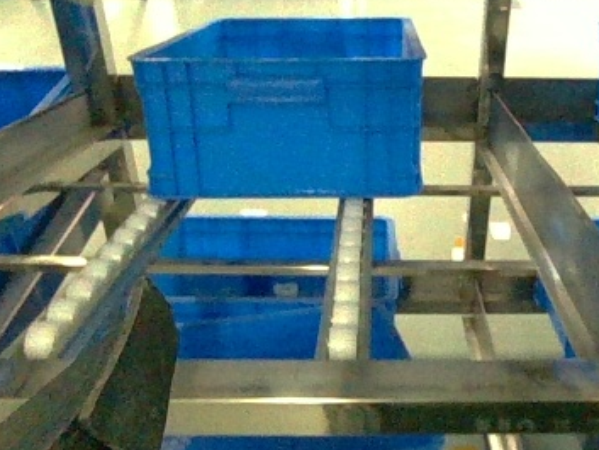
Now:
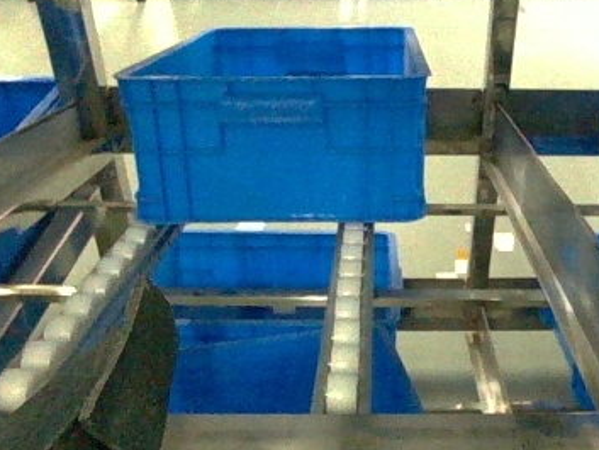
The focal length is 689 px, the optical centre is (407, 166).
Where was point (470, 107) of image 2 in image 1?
[466, 95]
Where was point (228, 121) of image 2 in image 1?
[235, 101]
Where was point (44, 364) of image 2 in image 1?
[68, 318]
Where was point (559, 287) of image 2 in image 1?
[547, 258]
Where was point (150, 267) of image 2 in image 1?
[161, 240]
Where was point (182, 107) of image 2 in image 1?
[192, 88]
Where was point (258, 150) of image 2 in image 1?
[264, 129]
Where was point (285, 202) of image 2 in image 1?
[289, 179]
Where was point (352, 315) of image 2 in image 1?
[352, 278]
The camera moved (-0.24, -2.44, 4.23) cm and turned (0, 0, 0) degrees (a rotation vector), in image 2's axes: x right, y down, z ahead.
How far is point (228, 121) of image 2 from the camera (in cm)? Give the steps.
Match in image 1: (235, 101)
Lens distortion: small
With the camera's turn undone = (235, 101) rotated by (0, 0, 0) degrees = (235, 101)
Parallax in y = 101 - 121 = -20 px
Pixels from centre = 101 - 166 = -65 px
Depth = (focal length * move down - pixels from centre * move ahead) / parallax = (689 * (-2.44) - (-65) * 4.23) / (-20) = (-1681.16 - (-274.95)) / (-20) = -1406.21 / (-20) = 70.3 cm
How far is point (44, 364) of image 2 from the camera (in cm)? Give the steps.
Match in image 1: (68, 318)
Lens distortion: small
With the camera's turn undone = (68, 318) rotated by (0, 0, 0) degrees = (68, 318)
Parallax in y = 318 - 364 = -46 px
Pixels from centre = 318 - 166 = 152 px
Depth = (focal length * move down - pixels from centre * move ahead) / parallax = (689 * (-2.44) - 152 * 4.23) / (-46) = (-1681.16 - 642.96) / (-46) = -2324.12 / (-46) = 50.5 cm
